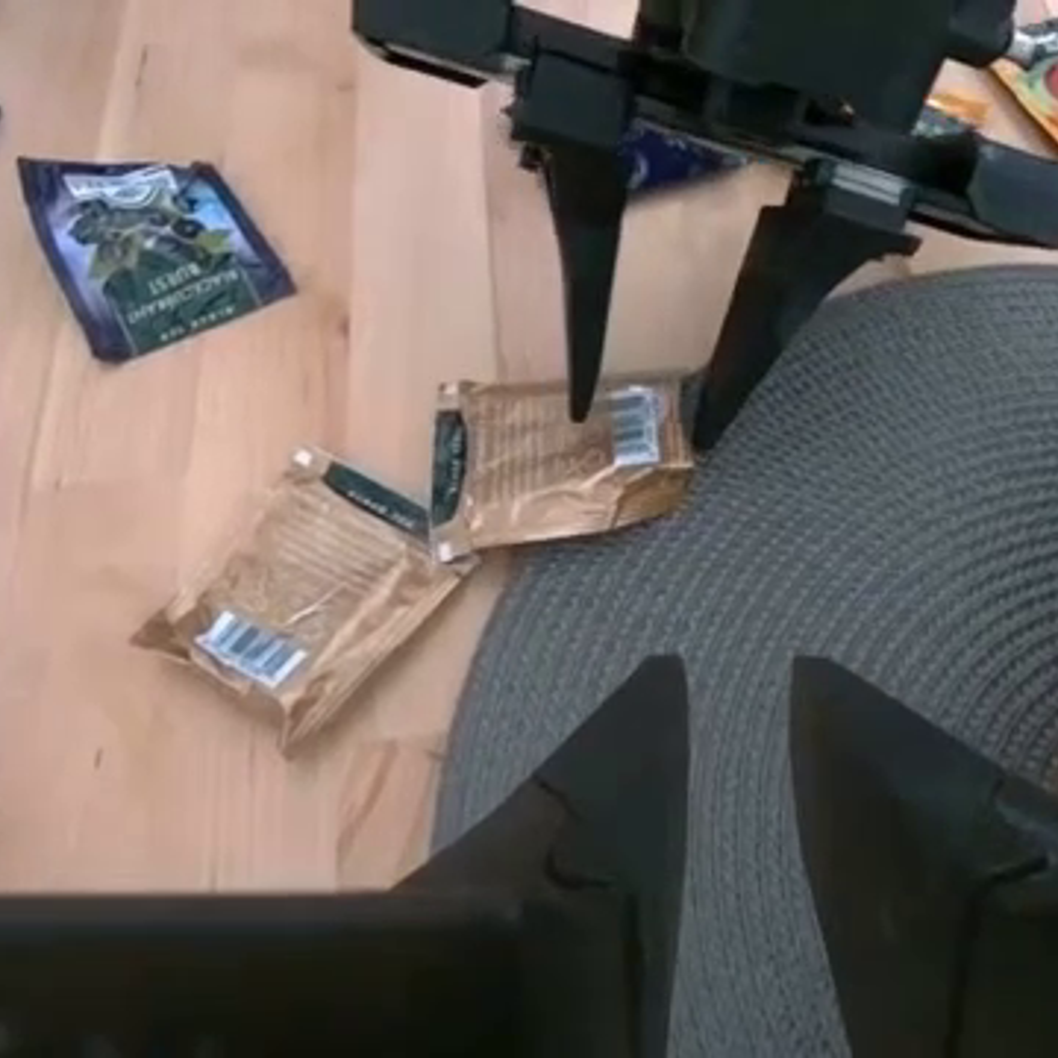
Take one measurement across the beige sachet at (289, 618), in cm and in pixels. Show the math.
Physical span ≈ 6.7 cm
Endpoints: (227, 688), (397, 497)
Apparent span = sqrt((397 - 227)^2 + (688 - 497)^2) = 256 px
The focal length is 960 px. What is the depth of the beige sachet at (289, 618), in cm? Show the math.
Depth = focal length * physical span / apparent span = 960 * 6.7 / 256 = 25.1 cm
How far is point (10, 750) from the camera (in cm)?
24.1
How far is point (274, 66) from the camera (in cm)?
36.3
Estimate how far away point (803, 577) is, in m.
0.264
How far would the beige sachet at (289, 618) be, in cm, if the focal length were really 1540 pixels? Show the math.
Depth = focal length * physical span / apparent span = 1540 * 6.7 / 256 = 40.3 cm
